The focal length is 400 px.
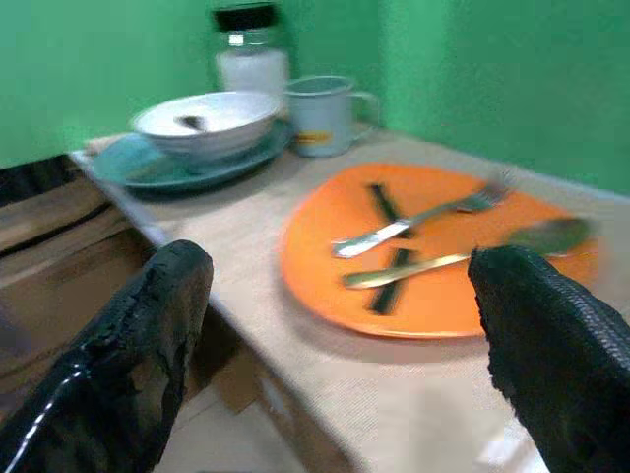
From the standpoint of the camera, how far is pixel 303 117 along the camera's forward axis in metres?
0.459

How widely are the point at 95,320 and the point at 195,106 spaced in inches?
19.04

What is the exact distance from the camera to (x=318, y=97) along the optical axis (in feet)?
1.441

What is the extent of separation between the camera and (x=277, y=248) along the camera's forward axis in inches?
13.17

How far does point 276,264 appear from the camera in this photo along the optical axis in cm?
31.7

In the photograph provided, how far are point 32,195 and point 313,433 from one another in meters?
0.930

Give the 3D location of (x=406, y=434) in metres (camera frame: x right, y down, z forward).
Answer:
(0.045, 0.101, 0.198)

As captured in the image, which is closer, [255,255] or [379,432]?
[379,432]

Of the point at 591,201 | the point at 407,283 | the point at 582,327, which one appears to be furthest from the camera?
the point at 591,201

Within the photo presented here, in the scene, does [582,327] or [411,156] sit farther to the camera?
[411,156]

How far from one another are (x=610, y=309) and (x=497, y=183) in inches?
13.38

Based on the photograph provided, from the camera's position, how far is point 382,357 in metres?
0.238

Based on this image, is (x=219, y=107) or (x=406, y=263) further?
(x=219, y=107)

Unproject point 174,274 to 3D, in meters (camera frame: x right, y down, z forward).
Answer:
(-0.029, 0.009, 0.081)

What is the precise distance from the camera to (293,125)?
1.542 ft

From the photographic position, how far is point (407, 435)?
0.198m

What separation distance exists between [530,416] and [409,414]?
0.145 metres

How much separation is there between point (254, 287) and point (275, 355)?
0.066 metres

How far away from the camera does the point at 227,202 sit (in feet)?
1.342

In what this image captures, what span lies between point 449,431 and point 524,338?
0.487ft

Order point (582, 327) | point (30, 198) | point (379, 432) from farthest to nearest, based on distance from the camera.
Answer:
point (30, 198), point (379, 432), point (582, 327)

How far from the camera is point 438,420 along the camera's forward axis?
203 millimetres

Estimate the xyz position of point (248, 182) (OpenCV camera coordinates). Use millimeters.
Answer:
(-76, -56, 443)
